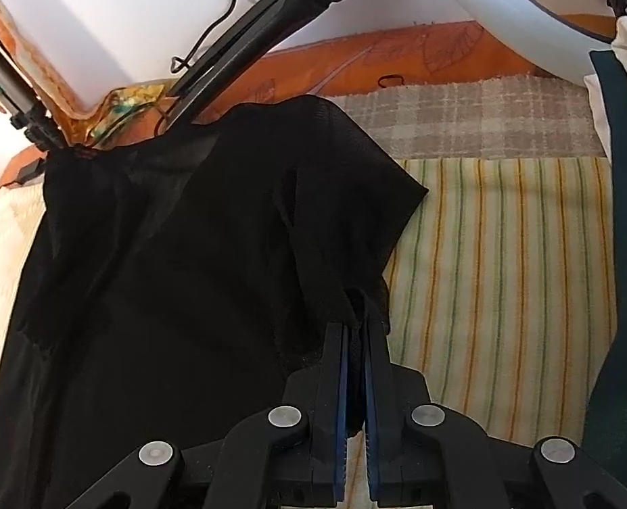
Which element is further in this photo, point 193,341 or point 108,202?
point 108,202

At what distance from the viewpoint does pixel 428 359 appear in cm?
14.4

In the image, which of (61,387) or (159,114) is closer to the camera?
(61,387)

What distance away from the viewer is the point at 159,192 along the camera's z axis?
0.261 meters

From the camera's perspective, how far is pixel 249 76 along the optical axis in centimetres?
28.8

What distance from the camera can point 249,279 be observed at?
18.8 cm

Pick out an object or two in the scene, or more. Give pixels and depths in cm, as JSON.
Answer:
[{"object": "striped bedsheet", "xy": [498, 251], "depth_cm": 14.8}, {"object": "sheer black garment", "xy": [174, 265], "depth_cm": 21.5}]

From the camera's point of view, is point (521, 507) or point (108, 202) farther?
point (108, 202)

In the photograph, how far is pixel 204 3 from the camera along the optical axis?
26.7 cm

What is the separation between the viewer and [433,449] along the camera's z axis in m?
0.066

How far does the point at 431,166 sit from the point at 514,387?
0.334ft

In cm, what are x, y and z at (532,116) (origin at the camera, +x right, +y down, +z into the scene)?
(10.3, -6.5, 16.8)

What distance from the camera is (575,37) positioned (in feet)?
0.494

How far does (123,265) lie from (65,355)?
0.072 metres

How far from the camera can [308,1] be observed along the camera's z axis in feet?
0.659

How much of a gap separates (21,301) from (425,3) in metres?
0.376

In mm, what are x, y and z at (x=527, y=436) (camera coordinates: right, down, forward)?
(70, 63, 116)

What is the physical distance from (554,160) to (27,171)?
0.535m
